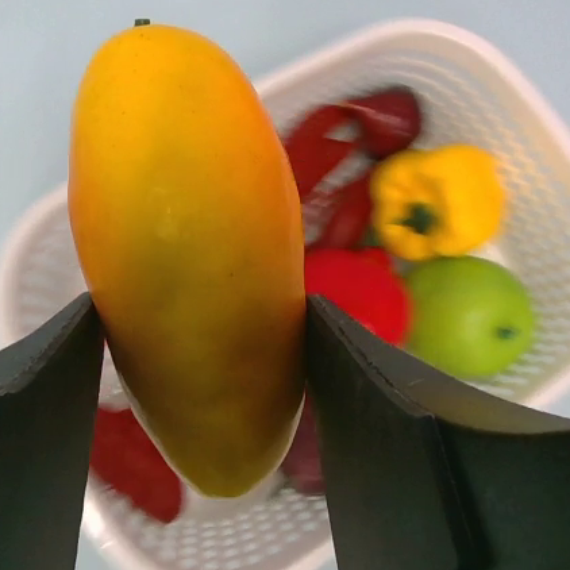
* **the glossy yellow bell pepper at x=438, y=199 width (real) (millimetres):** 78
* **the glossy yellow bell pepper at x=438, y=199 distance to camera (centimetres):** 32.4
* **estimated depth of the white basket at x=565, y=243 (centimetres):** 32.7
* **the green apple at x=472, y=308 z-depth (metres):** 0.311
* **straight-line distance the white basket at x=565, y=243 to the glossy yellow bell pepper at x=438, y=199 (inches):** 3.3
